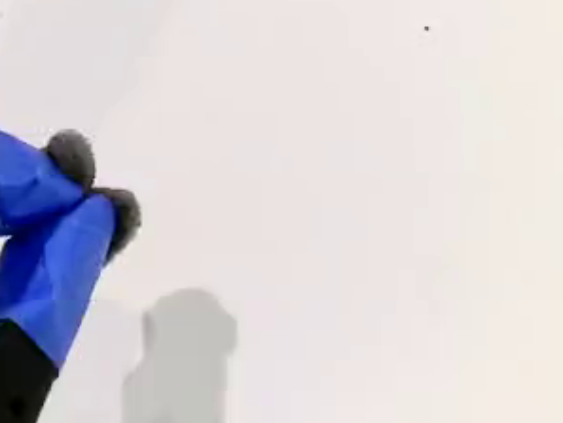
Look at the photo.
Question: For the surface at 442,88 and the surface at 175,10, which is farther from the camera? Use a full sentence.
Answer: For the surface at 442,88 versus the surface at 175,10, the deeper object is the surface at 175,10.

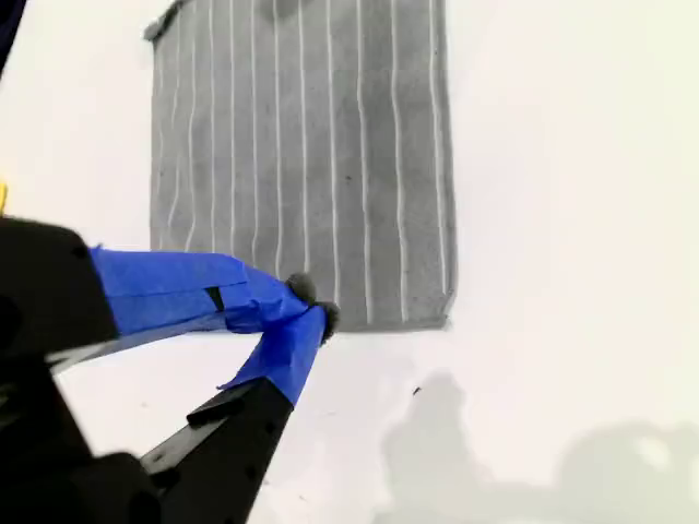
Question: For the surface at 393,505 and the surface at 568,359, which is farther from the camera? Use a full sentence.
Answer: For the surface at 393,505 versus the surface at 568,359, the deeper object is the surface at 393,505.

